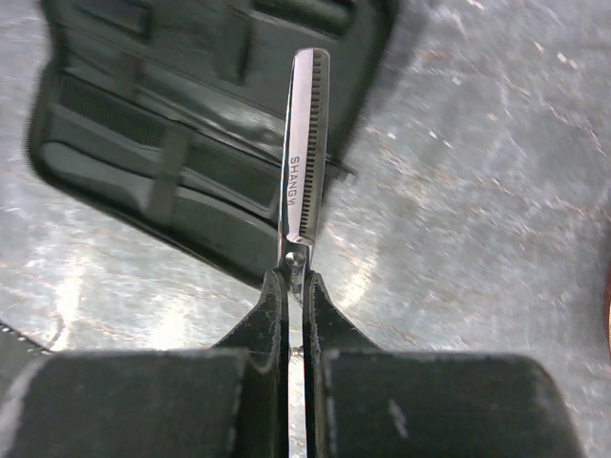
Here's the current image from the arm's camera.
What's the camera depth reading for the scissors at pixel (304,154) (millimetres)? around 112 mm
What's the camera depth reading for the case at pixel (182,143) (millimetres)? around 260 mm
What's the camera depth reading for the surface at (270,315) (millimetres)? around 100 mm
What's the camera depth reading for the surface at (530,188) (millimetres)? around 229 mm
What's the camera depth reading for the surface at (468,199) (millimetres)? around 239 mm
What's the camera depth reading for the surface at (158,160) (millimetres)? around 267 mm
Determine whether the surface at (100,399) is positioned farther from the camera than the surface at (299,218). no
Roughly how far is the scissors at pixel (304,154) from the surface at (299,218) in the actual scene (millimetres)? around 22 mm
